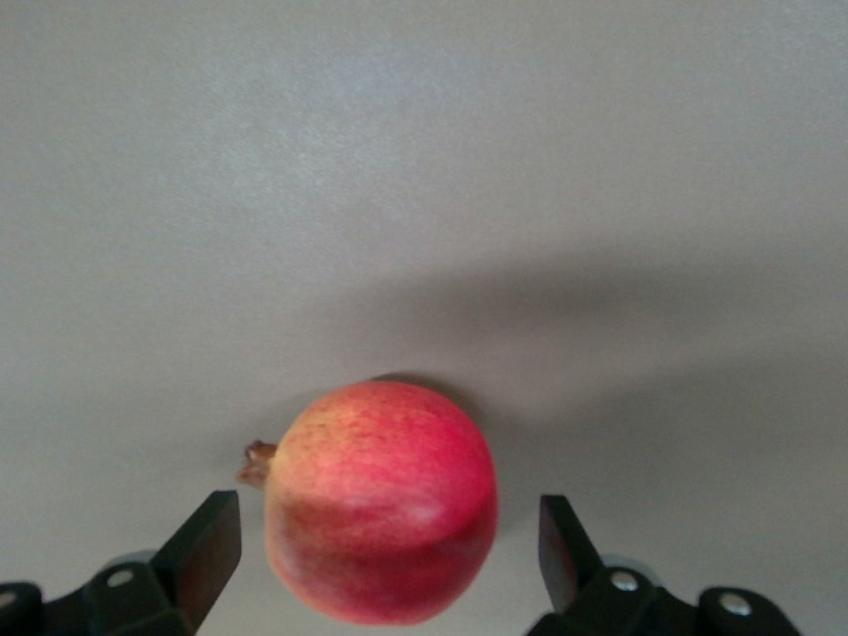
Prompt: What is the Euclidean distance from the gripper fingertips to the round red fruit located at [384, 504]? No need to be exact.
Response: 2 cm

